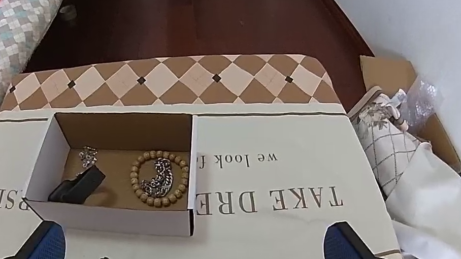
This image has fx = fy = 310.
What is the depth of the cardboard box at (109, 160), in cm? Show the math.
Real span: about 13.9 cm
Edges: (107, 231), (112, 112)
Apparent span = sqrt((112 - 107)^2 + (231 - 112)^2) = 119 px
Depth = focal length * real span / apparent span = 310 * 13.9 / 119 = 36.2 cm
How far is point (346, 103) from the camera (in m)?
1.103
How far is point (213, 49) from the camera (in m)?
1.279
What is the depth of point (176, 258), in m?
0.325
